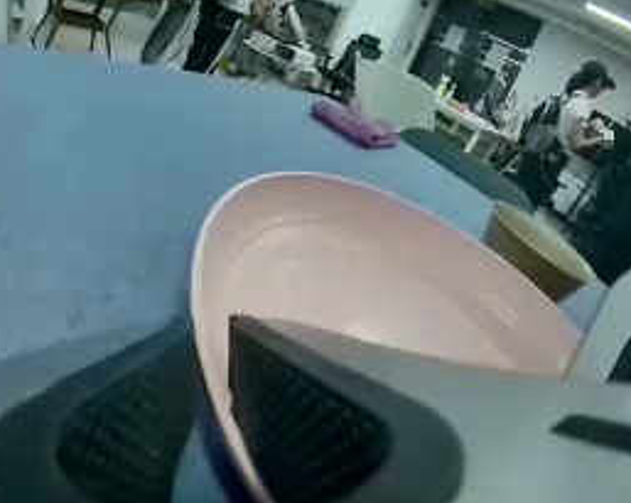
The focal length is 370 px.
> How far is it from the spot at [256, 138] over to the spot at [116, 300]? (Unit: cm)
24.6 centimetres
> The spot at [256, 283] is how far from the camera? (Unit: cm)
17.2 centimetres
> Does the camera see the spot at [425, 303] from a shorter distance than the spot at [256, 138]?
yes
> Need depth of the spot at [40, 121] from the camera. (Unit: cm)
18.8 centimetres
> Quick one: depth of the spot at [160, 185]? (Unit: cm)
21.1 centimetres
